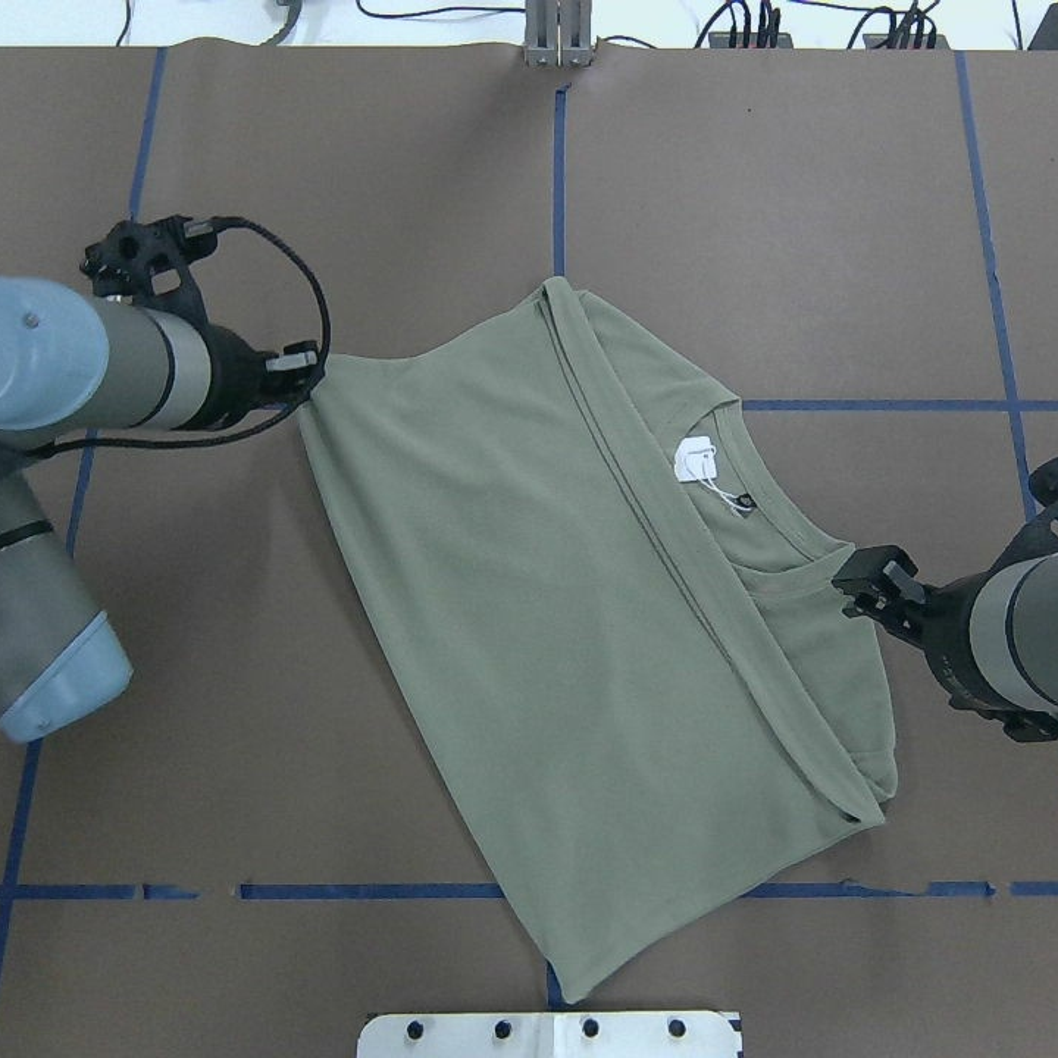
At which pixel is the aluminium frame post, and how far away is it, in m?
(557, 33), 0.991 m
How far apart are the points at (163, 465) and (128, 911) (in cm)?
35.6
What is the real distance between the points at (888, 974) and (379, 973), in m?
0.365
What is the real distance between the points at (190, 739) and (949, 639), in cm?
56.7
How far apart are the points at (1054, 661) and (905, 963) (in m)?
0.396
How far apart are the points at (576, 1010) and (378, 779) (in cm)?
22.1
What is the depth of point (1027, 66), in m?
1.033
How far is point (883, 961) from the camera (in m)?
0.741
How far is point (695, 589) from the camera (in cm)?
82.9
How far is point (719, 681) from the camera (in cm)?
80.5
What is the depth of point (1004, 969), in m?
0.740
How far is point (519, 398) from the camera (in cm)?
89.2
